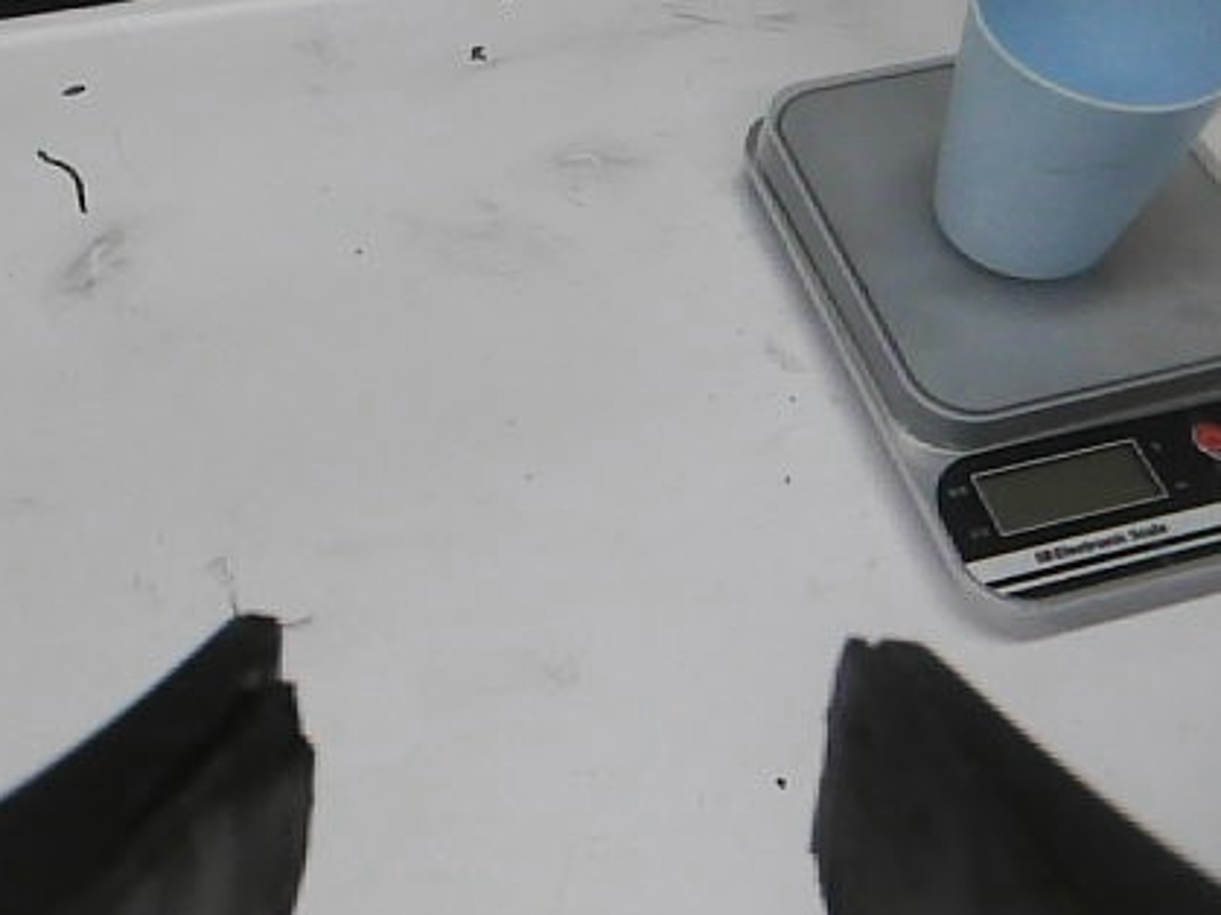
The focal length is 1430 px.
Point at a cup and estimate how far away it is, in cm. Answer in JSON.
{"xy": [1105, 42], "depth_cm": 42.6}
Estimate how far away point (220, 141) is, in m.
0.510
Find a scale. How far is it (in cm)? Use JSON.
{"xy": [1126, 435], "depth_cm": 42.7}
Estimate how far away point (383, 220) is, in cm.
49.3
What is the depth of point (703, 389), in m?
0.457
